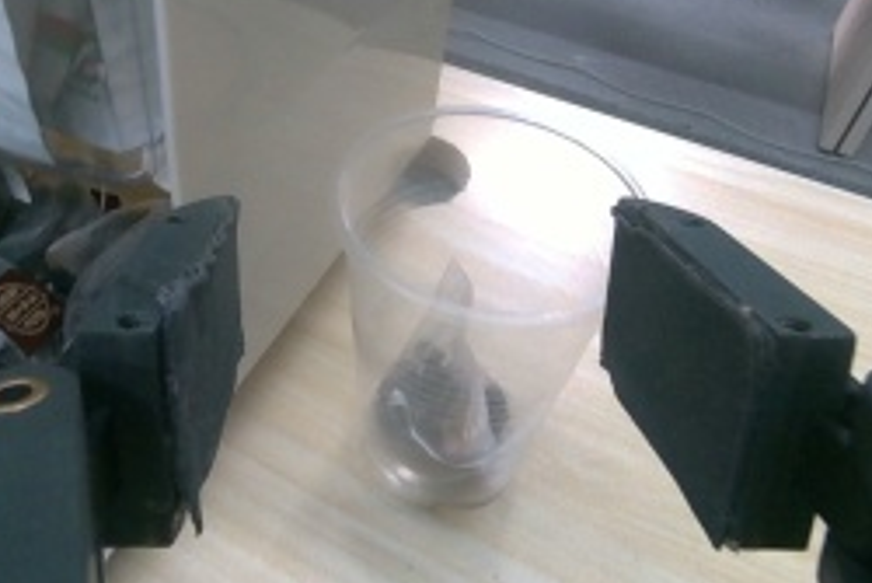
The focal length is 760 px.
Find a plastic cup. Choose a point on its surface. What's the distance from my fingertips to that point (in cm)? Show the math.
Where the fingertips would meet: at (414, 243), depth ≈ 11.2 cm
Plastic cup: at (476, 197), depth ≈ 18.9 cm
Forward = object depth − fingertip depth = 18.9 − 11.2 = 7.7 cm
Right of the fingertips ≈ 2.1 cm
Down from the fingertips ≈ -0.7 cm
Straight-line distance = √(forward² + right² + down²) = √(7.7² + 2.1² + (-0.7)²) = 8.0 cm
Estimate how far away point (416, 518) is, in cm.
20.7
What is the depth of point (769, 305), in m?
0.073
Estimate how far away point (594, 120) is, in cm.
35.5
